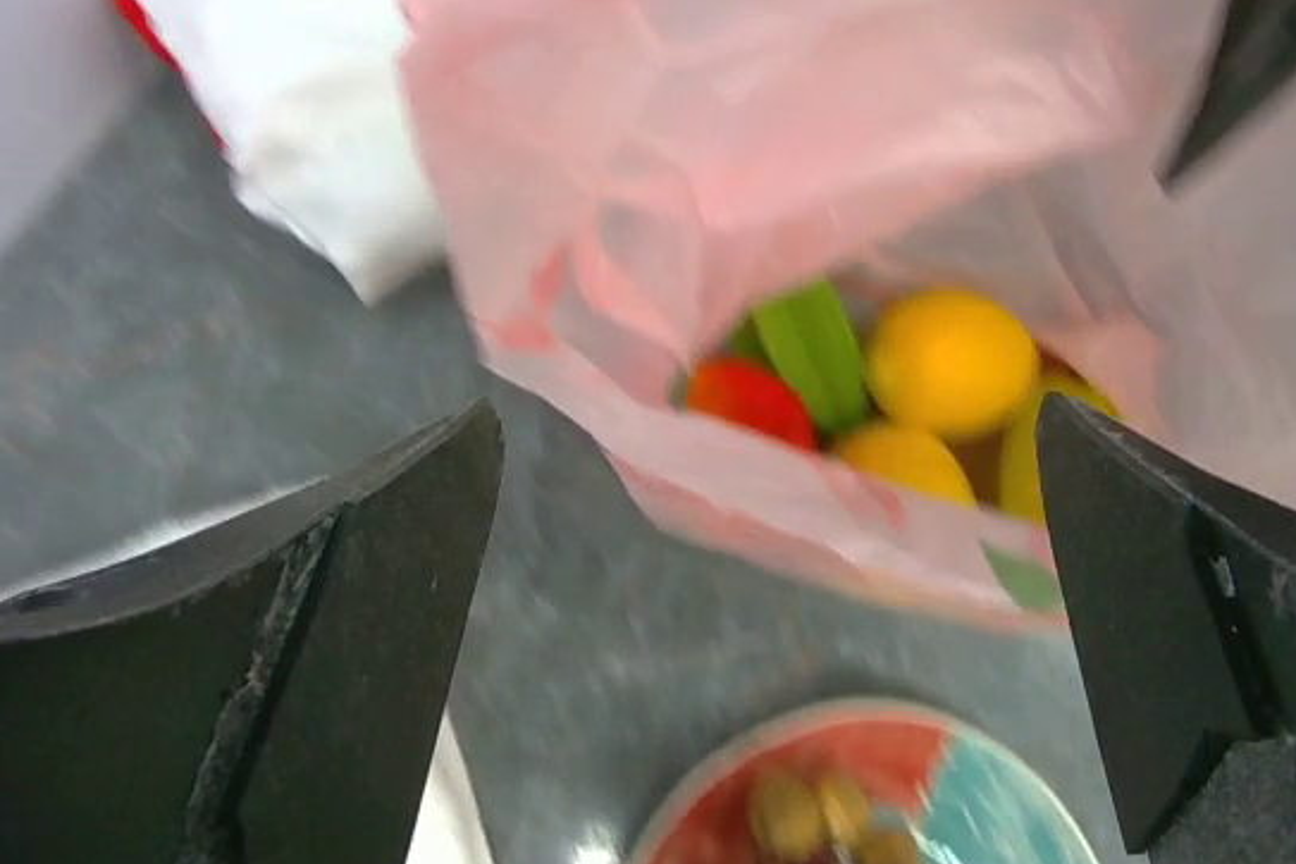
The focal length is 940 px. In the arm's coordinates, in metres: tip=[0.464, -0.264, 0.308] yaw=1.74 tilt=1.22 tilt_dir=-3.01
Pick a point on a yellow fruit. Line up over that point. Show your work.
Yellow fruit: at (951, 361)
Spot straight below the gripper: (701, 561)
Error right in the picture ≈ 0.104 m
Error up in the picture ≈ 0.082 m
Picture right, in the arm's axes = (cos(yaw), sin(yaw)) = (cos(1.74), sin(1.74)) = (-0.168, 0.986)
Picture up, in the arm's axes = (-sin(yaw), cos(yaw)) = (-0.986, -0.168)
Move = error right · picture right + error up · picture up = 0.104 · (-0.168, 0.986) + 0.082 · (-0.986, -0.168) = (-0.098, 0.089) m
New position = tip + move = (0.464, -0.264) + (-0.098, 0.089) = (0.366, -0.175) m
Length of the move = √((-0.098)² + 0.089²) = 0.132 m
Lined up before moving (within 0.02 m)? 0.132 ≥ 0.02, so no
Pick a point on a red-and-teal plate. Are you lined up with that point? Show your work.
Red-and-teal plate: at (984, 812)
Spot straight below the gripper: (701, 561)
Error right in the picture ≈ 0.121 m
Error up in the picture ≈ -0.103 m
Picture right, in the arm's axes = (cos(yaw), sin(yaw)) = (cos(1.74), sin(1.74)) = (-0.168, 0.986)
Picture up, in the arm's axes = (-sin(yaw), cos(yaw)) = (-0.986, -0.168)
Move = error right · picture right + error up · picture up = 0.121 · (-0.168, 0.986) + (-0.103) · (-0.986, -0.168) = (0.081, 0.137) m
New position = tip + move = (0.464, -0.264) + (0.081, 0.137) = (0.545, -0.127) m
Length of the move = √(0.081² + 0.137²) = 0.159 m
Lined up (within 0.02 m)? 0.159 ≥ 0.02, so no
